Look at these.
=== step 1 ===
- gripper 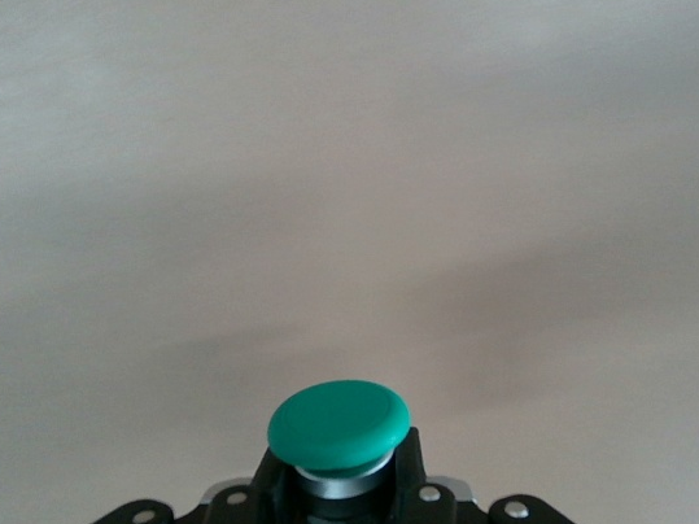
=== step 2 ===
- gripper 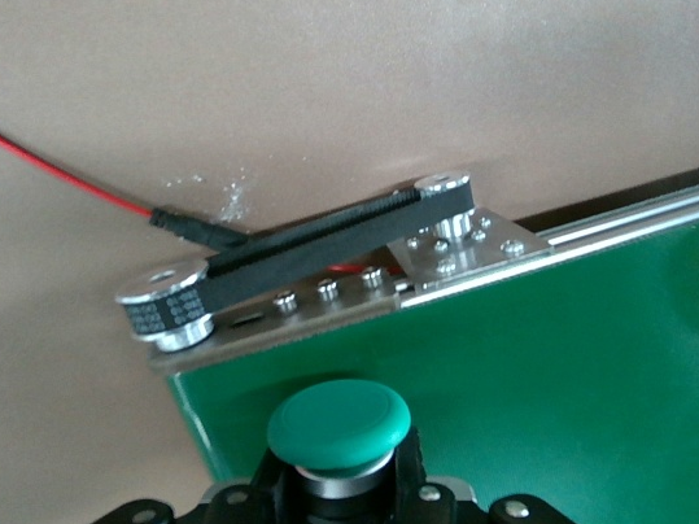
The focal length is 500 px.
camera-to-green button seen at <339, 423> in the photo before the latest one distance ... 13 centimeters.
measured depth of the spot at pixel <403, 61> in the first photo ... 21 centimeters.
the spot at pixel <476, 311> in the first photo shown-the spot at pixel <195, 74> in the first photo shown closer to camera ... The spot at pixel <195, 74> in the first photo shown.
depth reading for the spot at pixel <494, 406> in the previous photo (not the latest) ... 27 centimeters.
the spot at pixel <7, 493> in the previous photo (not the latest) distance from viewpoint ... 28 centimeters.
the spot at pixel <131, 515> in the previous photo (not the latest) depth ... 11 centimeters.
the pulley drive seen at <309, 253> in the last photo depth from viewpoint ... 16 centimeters.
